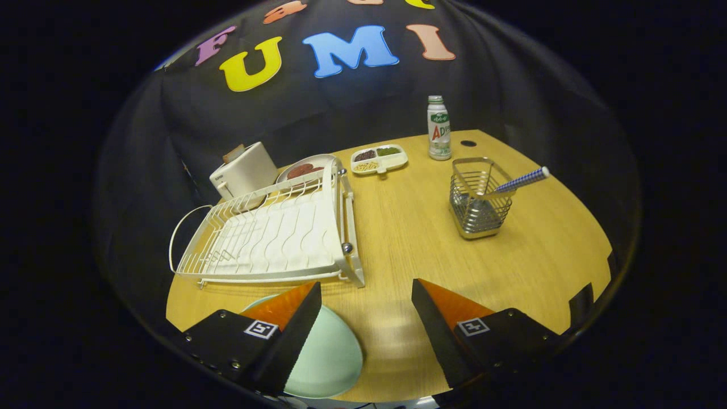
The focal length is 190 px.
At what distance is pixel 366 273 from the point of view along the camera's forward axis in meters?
0.241

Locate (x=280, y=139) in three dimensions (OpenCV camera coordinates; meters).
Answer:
(-0.381, -0.364, 0.694)

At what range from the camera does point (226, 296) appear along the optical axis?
23.8cm

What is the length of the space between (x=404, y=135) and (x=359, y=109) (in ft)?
0.776

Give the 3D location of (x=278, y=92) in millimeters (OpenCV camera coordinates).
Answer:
(-373, -570, 552)

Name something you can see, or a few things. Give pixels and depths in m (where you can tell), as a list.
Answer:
- divided snack tray (380,159): 0.482 m
- white dish rack (272,238): 0.333 m
- pale green plate (332,358)
- wooden table (409,238): 0.273 m
- small bottle (439,128): 0.373 m
- white toaster (245,171): 0.419 m

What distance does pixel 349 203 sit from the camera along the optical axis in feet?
1.148

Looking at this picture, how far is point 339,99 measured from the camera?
2.038 feet

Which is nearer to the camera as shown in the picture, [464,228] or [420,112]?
[464,228]

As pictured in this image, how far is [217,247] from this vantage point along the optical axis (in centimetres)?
34.3

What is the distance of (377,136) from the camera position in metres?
0.746

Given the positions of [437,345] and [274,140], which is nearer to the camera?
[437,345]

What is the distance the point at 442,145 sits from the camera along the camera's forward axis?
0.404m

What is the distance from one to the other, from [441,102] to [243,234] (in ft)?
1.912

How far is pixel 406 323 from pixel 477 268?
118mm

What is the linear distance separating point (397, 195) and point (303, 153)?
0.583m

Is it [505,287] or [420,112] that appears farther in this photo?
[420,112]

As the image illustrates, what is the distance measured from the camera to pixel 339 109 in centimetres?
65.2
